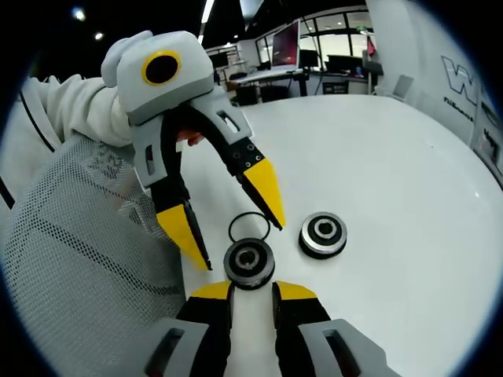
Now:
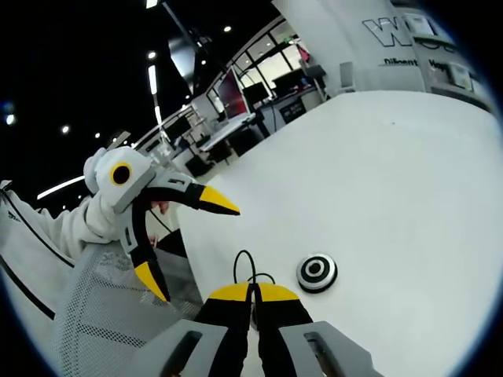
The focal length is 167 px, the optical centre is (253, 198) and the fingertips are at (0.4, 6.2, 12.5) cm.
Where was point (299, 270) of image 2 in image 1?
[306, 224]
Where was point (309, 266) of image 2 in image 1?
[319, 224]
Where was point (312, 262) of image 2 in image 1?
[324, 221]
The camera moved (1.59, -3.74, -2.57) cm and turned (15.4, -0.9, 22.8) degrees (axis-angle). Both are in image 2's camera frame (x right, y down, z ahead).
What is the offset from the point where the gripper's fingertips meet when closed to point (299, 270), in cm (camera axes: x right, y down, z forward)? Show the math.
Match in image 1: (306, 224)
Lens distortion: small
With the camera's turn undone = (306, 224) rotated by (-15.4, 0.9, -22.8) degrees = (328, 246)
Parallax in x = 328 - 299 = 29 px
Pixels from centre = 328 - 253 = 75 px
Depth = (focal length × move right - pixels from centre × move ahead) / parallax = (167 × 1.59 - 75 × (-2.57)) / 29 = (265.53 - (-192.75)) / 29 = 458.28 / 29 = 15.8 cm
Right of the camera ≈ 4.7 cm
Down from the camera ≈ 7.5 cm
Offset = (right, down, depth) - fingertips = (4.7, 7.5, 15.8) - (0.4, 6.2, 12.5) = (4.3, 1.3, 3.3) cm
Between the fingers? no
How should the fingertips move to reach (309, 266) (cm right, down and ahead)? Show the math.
Match in image 1: (319, 224)
Lens distortion: small
With the camera's turn undone = (319, 224) rotated by (-15.4, 0.9, -22.8) degrees = (340, 241)
Parallax in x = 340 - 309 = 31 px
Pixels from centre = 340 - 253 = 87 px
Depth = (focal length × move right - pixels from centre × move ahead) / parallax = (167 × 1.59 - 87 × (-2.57)) / 31 = (265.53 - (-223.59)) / 31 = 489.12 / 31 = 15.8 cm
Right of the camera ≈ 5.8 cm
Down from the camera ≈ 7.2 cm
Offset = (right, down, depth) - fingertips = (5.8, 7.2, 15.8) - (0.4, 6.2, 12.5) = (5.4, 1.0, 3.3) cm
Between the fingers? no
